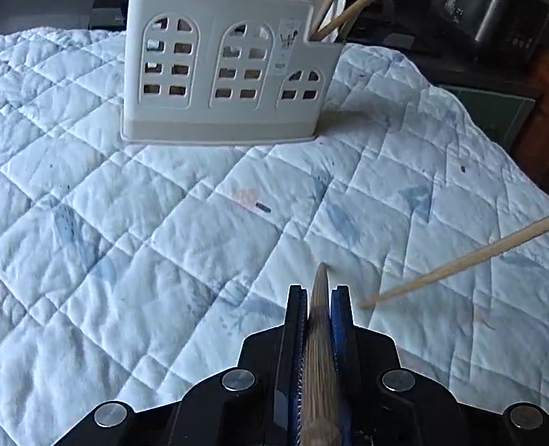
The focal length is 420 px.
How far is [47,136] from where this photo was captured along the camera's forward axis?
335 mm

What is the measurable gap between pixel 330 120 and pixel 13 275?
0.357 metres

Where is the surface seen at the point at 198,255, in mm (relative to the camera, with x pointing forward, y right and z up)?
(279, -52, -23)

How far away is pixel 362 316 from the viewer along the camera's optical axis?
271 millimetres

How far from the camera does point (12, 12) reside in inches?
23.17

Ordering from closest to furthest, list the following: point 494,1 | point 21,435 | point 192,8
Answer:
point 21,435 → point 192,8 → point 494,1

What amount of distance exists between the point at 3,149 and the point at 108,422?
0.338m

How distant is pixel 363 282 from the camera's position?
11.49 inches

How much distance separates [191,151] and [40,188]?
0.136 metres

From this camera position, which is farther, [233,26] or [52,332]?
[233,26]

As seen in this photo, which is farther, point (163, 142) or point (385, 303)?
point (163, 142)

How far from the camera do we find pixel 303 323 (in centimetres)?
10.6

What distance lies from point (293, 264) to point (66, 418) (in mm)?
181

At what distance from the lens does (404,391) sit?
0.075 metres

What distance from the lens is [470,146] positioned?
484 millimetres

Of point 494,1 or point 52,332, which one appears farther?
point 494,1

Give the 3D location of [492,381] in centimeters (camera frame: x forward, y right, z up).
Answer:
(24.4, 14.7, -11.4)

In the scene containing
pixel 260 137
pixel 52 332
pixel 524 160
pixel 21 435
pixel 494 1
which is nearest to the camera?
pixel 21 435

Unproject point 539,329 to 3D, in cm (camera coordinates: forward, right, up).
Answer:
(28.5, 21.5, -9.3)

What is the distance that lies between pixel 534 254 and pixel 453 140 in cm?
19.3

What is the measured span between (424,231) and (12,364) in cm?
33.0

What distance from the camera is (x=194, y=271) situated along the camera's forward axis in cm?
27.0

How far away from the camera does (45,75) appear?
40.9 centimetres
